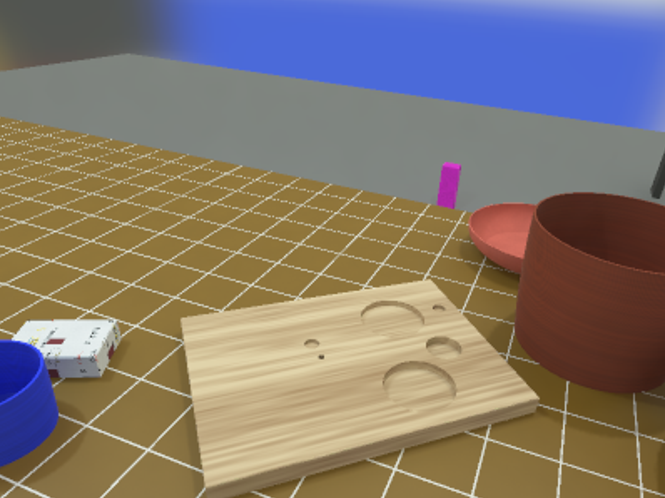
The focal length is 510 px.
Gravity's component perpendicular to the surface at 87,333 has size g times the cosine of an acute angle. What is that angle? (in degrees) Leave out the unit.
0
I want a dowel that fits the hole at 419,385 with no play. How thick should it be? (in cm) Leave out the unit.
5
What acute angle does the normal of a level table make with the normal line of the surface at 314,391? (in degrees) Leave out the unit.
0
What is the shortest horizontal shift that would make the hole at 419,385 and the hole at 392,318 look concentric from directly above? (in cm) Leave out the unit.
8
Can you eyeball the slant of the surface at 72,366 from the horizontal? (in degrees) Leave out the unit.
89
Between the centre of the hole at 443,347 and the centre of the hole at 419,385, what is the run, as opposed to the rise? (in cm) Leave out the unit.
5
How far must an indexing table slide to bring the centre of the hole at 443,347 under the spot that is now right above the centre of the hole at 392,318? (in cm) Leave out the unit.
5
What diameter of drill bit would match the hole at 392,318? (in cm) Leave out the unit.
5
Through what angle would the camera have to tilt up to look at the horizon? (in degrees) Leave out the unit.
28
